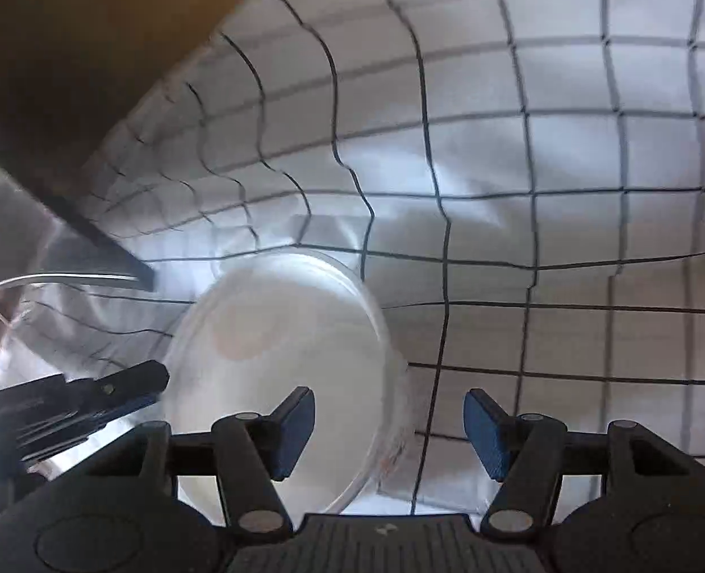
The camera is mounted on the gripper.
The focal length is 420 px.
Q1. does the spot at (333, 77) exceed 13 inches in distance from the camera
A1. no

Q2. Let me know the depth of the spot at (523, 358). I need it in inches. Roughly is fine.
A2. 9

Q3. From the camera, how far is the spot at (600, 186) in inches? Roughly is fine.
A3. 7

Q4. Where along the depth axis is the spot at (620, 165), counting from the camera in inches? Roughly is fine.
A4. 7

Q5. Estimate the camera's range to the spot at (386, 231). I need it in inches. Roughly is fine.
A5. 9

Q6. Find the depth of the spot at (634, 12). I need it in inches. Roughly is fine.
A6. 5

